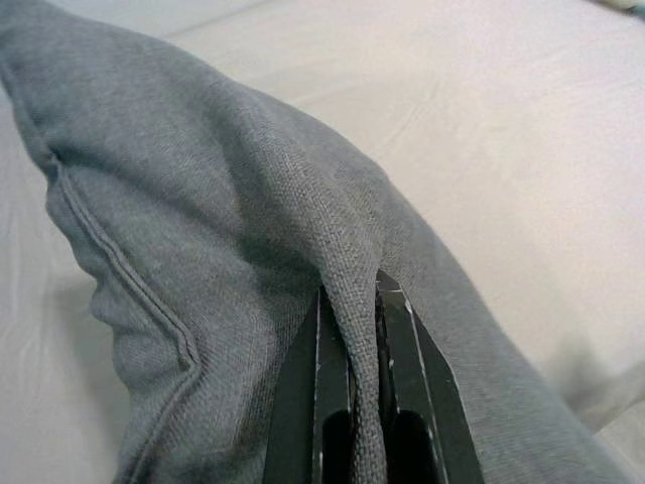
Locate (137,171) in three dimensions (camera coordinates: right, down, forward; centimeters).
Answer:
(-6.8, -2.5, 14.6)

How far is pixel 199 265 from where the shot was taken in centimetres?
12.4

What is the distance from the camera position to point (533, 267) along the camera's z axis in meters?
0.41

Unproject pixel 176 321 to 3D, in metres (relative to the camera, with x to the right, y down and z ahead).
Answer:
(-0.041, 0.021, 0.111)

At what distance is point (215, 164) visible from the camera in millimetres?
135

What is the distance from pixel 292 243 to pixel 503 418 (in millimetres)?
70

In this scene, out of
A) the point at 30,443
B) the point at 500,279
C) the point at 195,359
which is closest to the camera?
the point at 195,359

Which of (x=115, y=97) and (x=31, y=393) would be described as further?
(x=31, y=393)

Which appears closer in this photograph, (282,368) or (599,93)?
(282,368)

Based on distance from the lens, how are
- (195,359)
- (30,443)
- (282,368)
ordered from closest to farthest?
(282,368)
(195,359)
(30,443)

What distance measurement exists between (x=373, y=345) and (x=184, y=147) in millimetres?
103

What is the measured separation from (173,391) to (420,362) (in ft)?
0.19

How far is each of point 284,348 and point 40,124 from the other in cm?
15.3

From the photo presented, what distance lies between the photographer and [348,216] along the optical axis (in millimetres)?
97

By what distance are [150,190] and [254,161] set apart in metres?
0.05

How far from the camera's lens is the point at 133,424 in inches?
3.62

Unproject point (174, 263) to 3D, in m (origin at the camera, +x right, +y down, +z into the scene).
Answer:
(-0.047, 0.006, 0.125)

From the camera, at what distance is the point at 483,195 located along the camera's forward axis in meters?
0.47

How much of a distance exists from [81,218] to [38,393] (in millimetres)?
257

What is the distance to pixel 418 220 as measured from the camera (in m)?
0.15

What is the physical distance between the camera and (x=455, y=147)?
523 mm

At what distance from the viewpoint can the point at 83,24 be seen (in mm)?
198

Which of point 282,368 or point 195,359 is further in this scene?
point 195,359
